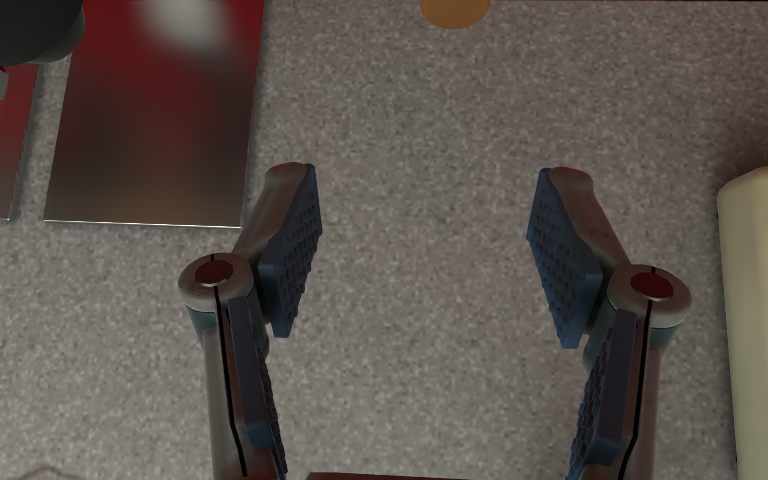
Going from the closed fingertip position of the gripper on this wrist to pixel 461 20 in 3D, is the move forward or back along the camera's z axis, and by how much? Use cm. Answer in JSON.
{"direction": "forward", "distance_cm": 3.9}

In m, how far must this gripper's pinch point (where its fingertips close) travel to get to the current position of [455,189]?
0.297

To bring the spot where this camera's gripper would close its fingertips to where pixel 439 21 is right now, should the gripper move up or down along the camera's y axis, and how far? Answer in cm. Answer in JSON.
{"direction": "up", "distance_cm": 7.4}

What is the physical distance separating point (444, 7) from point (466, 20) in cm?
1.1

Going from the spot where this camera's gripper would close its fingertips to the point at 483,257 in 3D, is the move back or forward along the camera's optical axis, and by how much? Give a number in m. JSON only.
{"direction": "forward", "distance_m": 0.278}

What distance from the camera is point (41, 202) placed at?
0.445 metres

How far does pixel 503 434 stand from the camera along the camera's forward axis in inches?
15.27

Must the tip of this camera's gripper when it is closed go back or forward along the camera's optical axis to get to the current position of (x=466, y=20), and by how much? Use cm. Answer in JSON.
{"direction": "forward", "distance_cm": 3.9}

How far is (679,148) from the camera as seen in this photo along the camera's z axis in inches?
16.61

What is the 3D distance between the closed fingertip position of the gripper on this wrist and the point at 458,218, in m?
0.291

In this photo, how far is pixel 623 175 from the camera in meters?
0.420

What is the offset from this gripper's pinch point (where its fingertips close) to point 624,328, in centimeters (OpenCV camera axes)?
(3.3, 2.1, -4.6)

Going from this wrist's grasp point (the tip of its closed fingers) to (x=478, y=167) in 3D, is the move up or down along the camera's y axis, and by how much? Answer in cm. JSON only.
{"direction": "up", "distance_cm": 5.9}

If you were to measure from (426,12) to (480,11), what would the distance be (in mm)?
19

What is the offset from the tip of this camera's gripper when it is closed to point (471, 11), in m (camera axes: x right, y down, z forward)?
(0.019, -0.074, 0.034)

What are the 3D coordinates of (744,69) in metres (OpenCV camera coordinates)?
(0.317, -0.150, 0.432)

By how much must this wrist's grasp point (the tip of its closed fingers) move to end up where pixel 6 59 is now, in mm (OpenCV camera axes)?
(-219, -94, 134)

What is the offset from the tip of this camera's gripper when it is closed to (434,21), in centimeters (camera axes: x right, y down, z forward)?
(0.7, -7.4, 4.0)

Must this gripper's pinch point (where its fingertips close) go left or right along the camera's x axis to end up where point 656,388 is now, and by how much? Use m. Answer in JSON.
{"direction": "right", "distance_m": 0.038}
